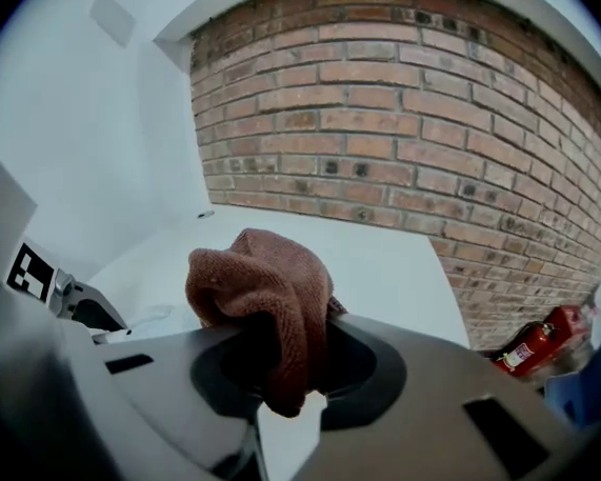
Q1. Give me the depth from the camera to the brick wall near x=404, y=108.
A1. 26.1 centimeters.

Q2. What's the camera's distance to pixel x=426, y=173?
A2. 31.4 centimeters.

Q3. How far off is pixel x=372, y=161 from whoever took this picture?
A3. 35.3 centimeters.

